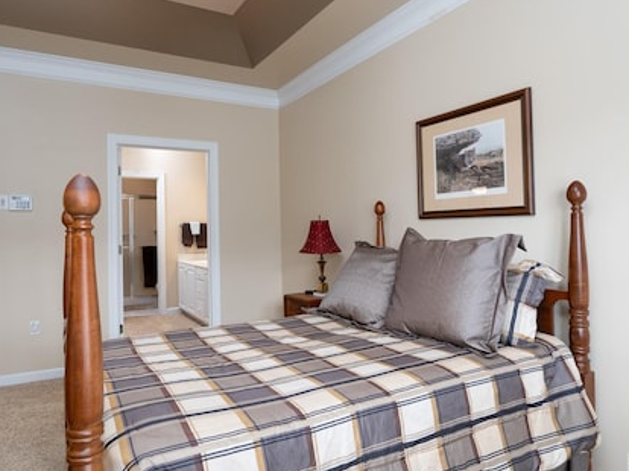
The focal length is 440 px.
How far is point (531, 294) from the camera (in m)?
1.920
